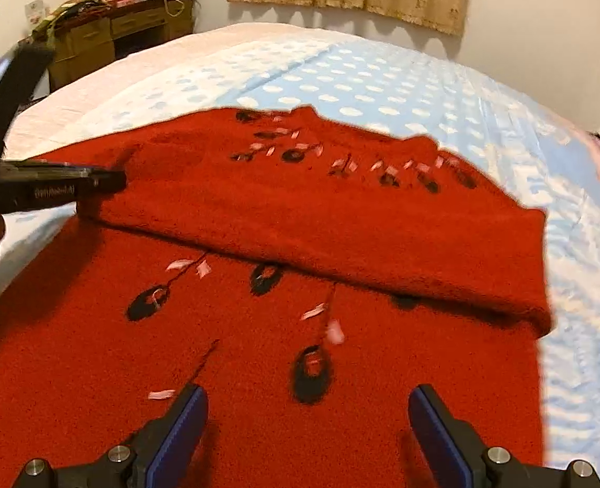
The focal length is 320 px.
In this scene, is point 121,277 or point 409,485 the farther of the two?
point 121,277

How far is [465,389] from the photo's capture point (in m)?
0.136

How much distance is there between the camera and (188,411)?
3.41 inches

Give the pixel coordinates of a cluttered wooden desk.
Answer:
(121, 31)

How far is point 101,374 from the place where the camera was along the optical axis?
0.415ft

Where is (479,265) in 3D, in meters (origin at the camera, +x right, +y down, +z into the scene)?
(0.121, 0.010, 0.194)

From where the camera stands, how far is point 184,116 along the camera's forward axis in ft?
1.197

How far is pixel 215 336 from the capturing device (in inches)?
5.97

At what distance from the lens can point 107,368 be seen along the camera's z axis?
5.10 inches

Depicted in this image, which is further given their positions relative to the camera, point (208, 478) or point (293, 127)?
point (293, 127)

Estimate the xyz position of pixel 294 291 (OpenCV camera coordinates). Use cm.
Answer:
(-0.3, 2.7, 17.9)

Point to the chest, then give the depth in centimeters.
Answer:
(330,235), 20.3 centimeters

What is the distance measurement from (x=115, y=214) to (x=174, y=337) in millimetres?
124

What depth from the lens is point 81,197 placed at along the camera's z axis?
0.170 meters

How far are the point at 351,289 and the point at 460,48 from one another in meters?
2.115

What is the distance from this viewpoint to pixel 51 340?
13.6cm

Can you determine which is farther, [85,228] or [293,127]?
[293,127]

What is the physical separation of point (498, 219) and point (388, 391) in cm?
19.8

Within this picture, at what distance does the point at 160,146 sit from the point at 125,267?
0.133 m
